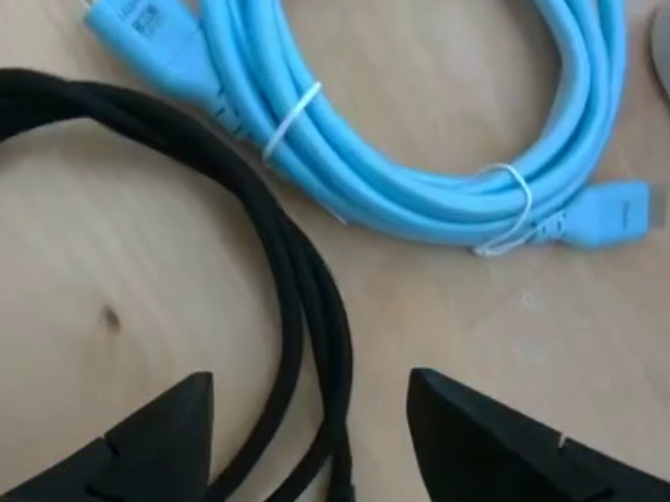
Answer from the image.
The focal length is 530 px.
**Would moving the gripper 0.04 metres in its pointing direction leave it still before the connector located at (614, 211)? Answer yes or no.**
yes

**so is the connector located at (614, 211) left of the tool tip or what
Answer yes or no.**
no

